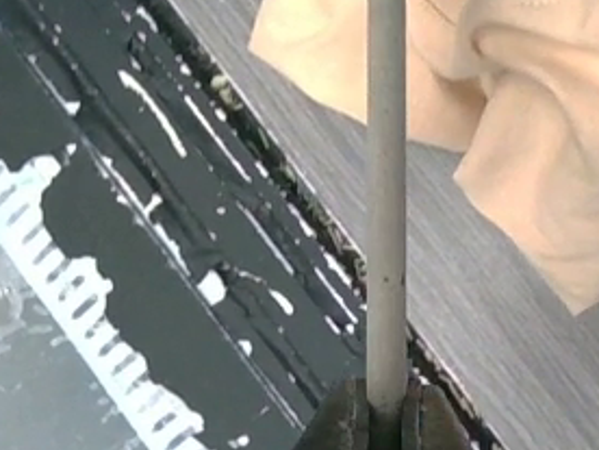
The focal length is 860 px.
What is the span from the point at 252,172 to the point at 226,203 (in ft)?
0.060

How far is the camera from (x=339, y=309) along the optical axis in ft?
1.227

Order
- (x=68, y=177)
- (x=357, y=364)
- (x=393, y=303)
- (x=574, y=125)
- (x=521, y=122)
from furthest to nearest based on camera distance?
(x=68, y=177)
(x=357, y=364)
(x=521, y=122)
(x=574, y=125)
(x=393, y=303)

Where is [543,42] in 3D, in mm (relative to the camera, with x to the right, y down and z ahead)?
(61, -45, 212)

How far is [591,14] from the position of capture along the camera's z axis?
0.654 ft

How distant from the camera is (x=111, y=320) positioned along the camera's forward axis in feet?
1.337

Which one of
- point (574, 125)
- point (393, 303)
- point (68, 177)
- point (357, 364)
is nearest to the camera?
point (393, 303)

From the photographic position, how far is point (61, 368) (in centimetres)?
41.6

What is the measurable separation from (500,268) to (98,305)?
0.188 m

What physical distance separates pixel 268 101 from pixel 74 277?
12.4 centimetres

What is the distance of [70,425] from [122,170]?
0.124 metres

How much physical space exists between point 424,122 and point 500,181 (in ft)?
0.182

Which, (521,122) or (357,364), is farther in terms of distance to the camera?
(357,364)

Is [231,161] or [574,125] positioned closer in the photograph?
[574,125]

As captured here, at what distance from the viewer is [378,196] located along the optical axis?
0.134 m

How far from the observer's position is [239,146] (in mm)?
389

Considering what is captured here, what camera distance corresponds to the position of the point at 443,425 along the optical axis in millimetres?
116

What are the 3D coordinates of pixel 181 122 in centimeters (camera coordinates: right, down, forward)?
(-5.2, -4.5, 39.8)

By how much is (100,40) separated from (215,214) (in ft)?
0.319

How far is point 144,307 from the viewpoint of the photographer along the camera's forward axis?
0.402 m

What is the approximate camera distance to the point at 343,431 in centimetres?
11.5

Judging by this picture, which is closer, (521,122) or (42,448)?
(521,122)

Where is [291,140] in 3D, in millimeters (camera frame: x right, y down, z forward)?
(-2, -36, 381)
